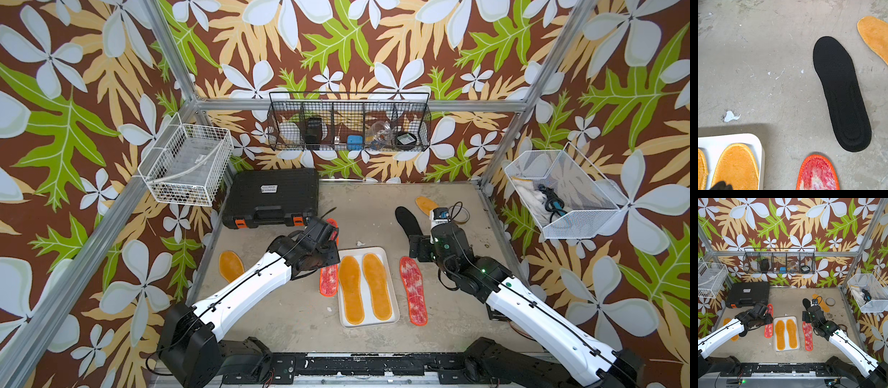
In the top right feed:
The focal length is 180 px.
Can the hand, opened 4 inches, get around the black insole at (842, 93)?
Yes.
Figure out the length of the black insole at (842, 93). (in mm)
~237 millimeters.
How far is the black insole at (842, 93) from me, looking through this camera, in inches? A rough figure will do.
~14 inches.
